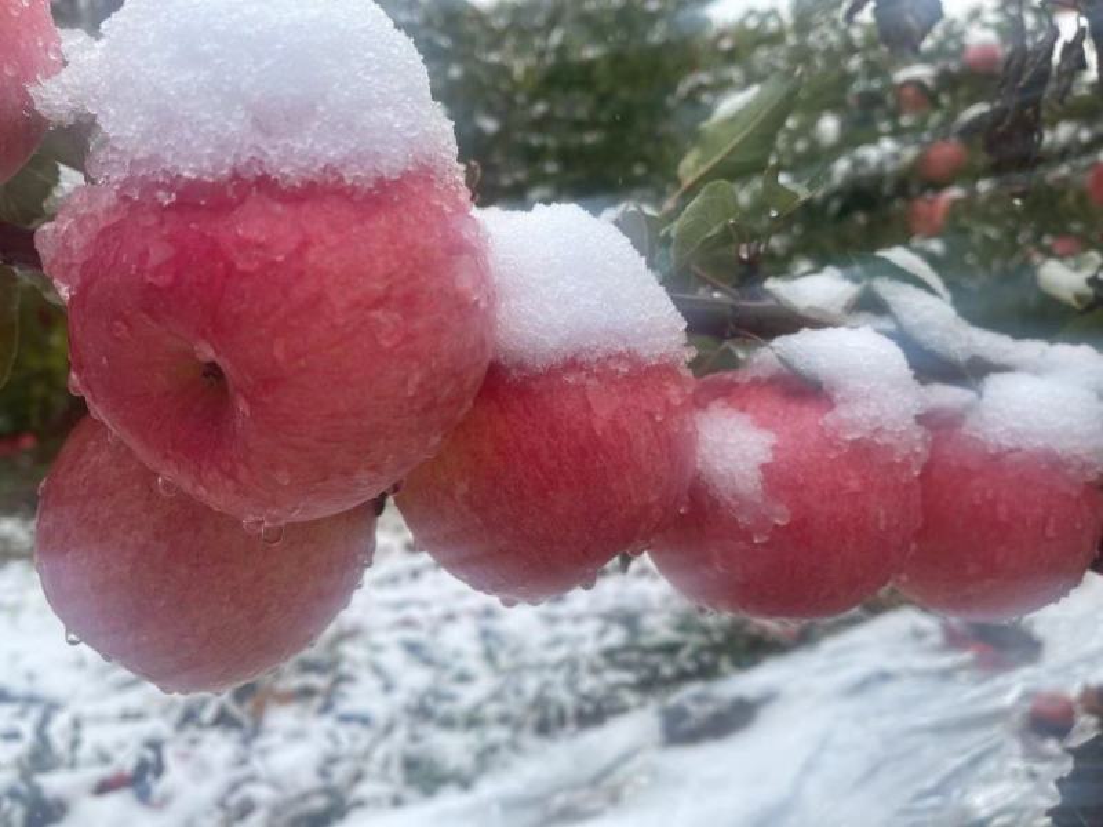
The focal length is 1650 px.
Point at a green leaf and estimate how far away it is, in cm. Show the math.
Position in the image: (741, 137)
Edge pixels: (683, 189), (800, 83)
Span in pixels = √((800 − 683)² + (189 − 83)²) = 158 px
Physical span ≈ 4.8 cm
Distance = focal length × physical span / span in pixels = 1650 × 4.8 / 158 = 50.1 cm
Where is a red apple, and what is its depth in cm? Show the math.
Position in the image: (275, 331)
Edge pixels: (72, 314), (490, 348)
Span in pixels = √((490 − 72)² + (348 − 314)²) = 419 px
Physical span ≈ 8.3 cm
Distance = focal length × physical span / span in pixels = 1650 × 8.3 / 419 = 32.7 cm
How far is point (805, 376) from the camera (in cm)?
44.2
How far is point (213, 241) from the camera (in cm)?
31.8
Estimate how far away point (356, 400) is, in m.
0.325
